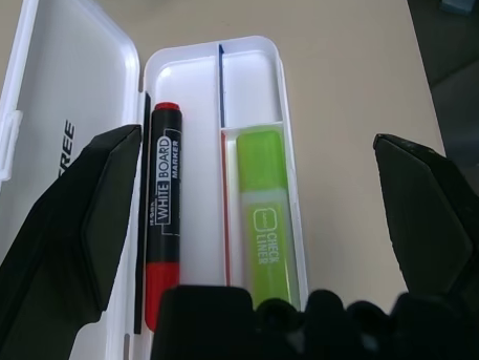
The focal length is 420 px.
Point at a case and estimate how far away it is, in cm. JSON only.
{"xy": [72, 90], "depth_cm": 20.8}
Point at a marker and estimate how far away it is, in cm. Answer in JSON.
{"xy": [162, 241], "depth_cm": 21.1}
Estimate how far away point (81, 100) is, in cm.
21.2
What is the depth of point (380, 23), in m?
0.266
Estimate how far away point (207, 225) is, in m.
0.226
